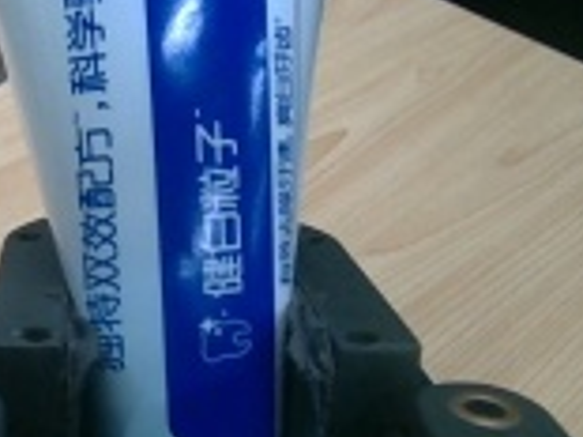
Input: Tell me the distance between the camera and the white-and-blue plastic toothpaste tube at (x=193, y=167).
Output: 77 millimetres.
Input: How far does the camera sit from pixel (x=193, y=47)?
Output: 76 millimetres.
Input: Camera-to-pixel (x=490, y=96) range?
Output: 399 millimetres.
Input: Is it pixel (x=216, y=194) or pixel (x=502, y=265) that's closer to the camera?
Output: Pixel (x=216, y=194).
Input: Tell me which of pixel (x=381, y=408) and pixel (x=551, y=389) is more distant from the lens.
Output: Pixel (x=551, y=389).
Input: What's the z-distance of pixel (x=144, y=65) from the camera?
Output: 74 millimetres.
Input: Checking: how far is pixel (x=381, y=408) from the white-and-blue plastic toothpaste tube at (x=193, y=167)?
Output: 29 millimetres.
